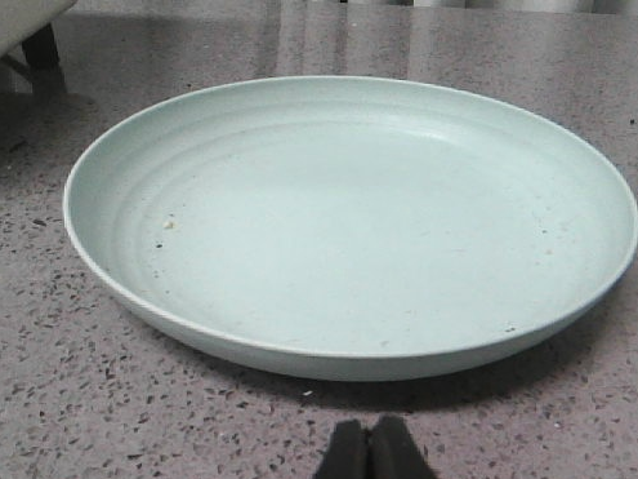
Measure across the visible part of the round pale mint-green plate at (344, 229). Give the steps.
Physical span ≈ 18.2 cm
Opposite edges: (65, 217), (637, 239)
Span in pixels = sqrt((637 - 65)^2 + (239 - 217)^2) = 572 px
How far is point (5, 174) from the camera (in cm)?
27.5
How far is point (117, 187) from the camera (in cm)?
24.3
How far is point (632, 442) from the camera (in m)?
0.175
